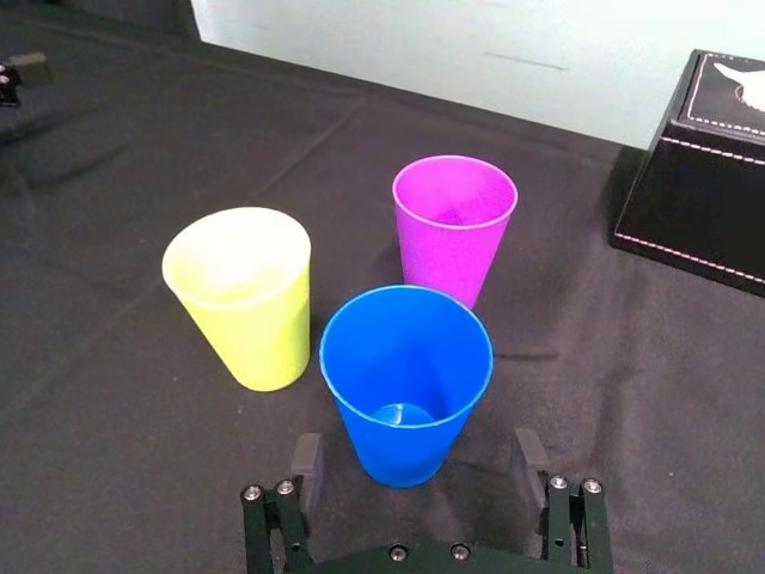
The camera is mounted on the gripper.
### how long the yellow-green cup at 237,266 in real life
A rough figure will do. Write numbers in words.
three inches

### Can you estimate how wide the yellow-green cup at 237,266 actually is? A rough figure will do. Write numbers in words.
two inches

### Which is nearer in depth, the yellow-green cup at 237,266 or the tissue box?
the yellow-green cup

